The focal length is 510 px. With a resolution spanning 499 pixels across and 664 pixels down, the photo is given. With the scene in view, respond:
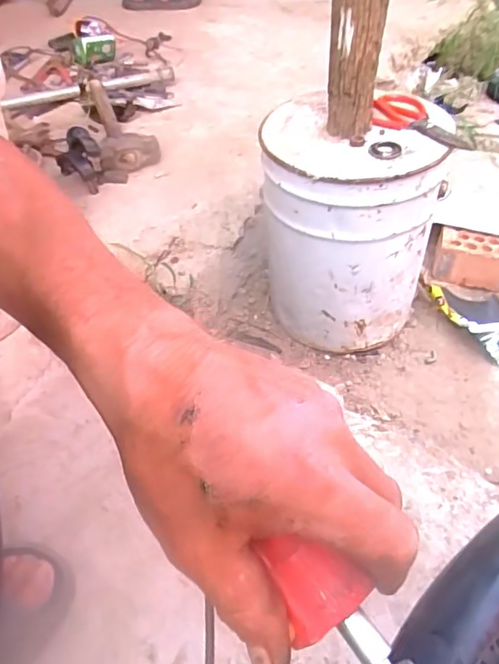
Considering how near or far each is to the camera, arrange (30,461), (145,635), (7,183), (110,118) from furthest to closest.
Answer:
1. (110,118)
2. (30,461)
3. (145,635)
4. (7,183)

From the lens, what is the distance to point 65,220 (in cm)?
25.6

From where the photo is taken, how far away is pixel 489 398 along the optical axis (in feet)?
2.96

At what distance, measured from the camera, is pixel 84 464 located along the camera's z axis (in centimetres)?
63.9

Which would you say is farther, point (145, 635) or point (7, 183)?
point (145, 635)

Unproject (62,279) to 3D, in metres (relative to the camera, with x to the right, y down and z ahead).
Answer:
(-0.082, -0.023, 0.224)

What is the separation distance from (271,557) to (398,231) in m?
0.62

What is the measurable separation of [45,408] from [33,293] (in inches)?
19.43

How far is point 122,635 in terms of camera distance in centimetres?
52.7

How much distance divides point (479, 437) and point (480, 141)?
1.07 meters

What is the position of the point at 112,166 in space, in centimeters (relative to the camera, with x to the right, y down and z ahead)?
(-28.9, -35.1, 108.5)

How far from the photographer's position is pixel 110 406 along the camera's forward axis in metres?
0.20

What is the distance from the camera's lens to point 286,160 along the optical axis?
0.72 meters

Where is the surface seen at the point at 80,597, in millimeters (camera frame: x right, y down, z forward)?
(-180, 282, 544)

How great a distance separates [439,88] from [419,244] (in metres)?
1.28

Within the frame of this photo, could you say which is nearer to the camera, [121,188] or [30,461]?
[30,461]

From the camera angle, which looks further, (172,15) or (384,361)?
(172,15)

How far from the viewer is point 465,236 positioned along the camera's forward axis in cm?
108.7

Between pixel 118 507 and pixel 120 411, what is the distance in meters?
0.45

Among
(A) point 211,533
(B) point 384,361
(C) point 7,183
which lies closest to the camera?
(A) point 211,533

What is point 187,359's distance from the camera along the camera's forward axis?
0.21m

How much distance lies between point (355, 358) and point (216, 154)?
57.0 cm

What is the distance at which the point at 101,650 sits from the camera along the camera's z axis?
0.52 m
